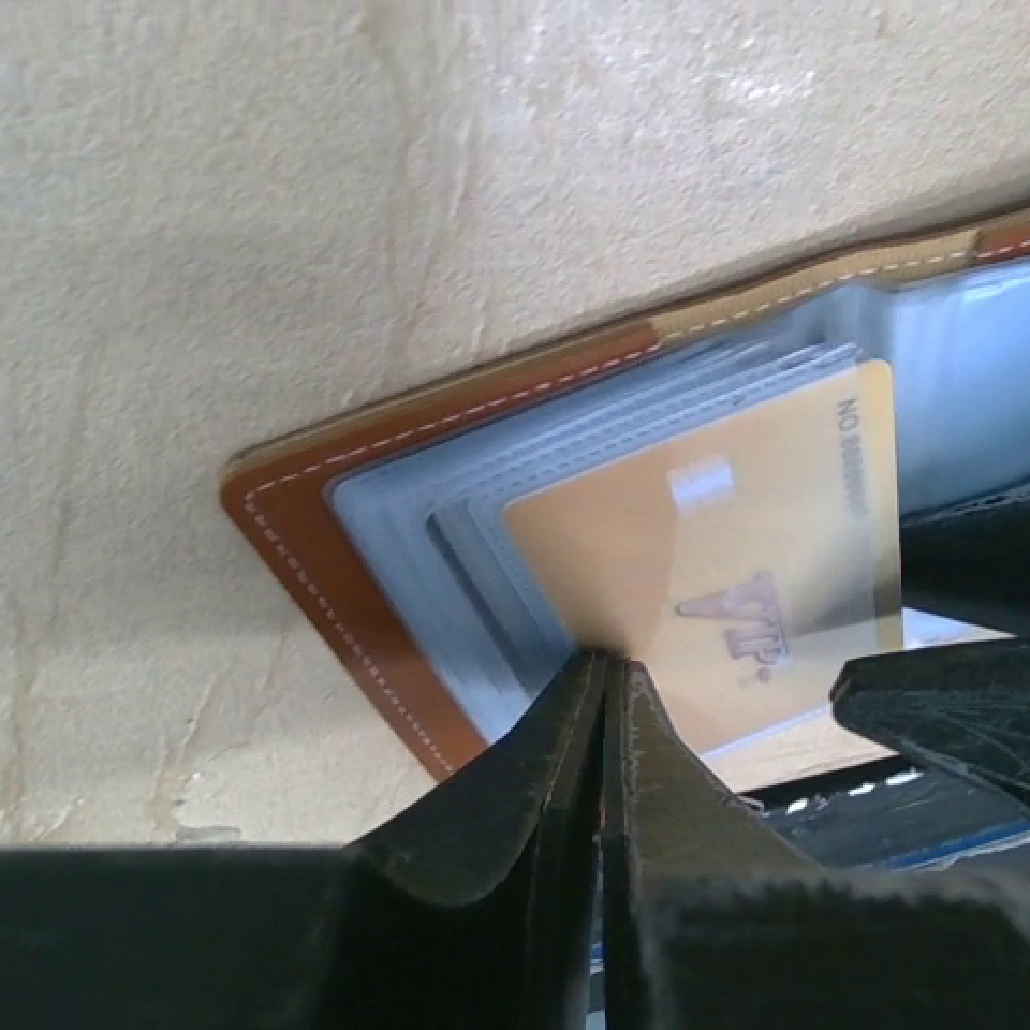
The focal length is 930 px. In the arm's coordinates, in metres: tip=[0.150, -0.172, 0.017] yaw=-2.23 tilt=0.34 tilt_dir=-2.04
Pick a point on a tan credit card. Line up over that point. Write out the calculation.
Tan credit card: at (713, 548)
Where the gripper would land: (581, 608)
Gap right in the image ≈ 0.018 m
Gap up in the image ≈ 0.022 m
Image right, in the arm's axes = (cos(yaw), sin(yaw)) = (cos(-2.23), sin(-2.23)) = (-0.612, -0.790)
Image up, in the arm's axes = (-sin(yaw), cos(yaw)) = (0.790, -0.612)
Move = gap right · image right + gap up · image up = 0.018 · (-0.612, -0.790) + 0.022 · (0.790, -0.612) = (0.006, -0.028) m
Target = tip + move = (0.150, -0.172) + (0.006, -0.028) = (0.156, -0.200) m
Length of the move = √(0.006² + (-0.028)²) = 0.029 m
Lined up already (within 0.02 m)? 0.029 ≥ 0.02, so no
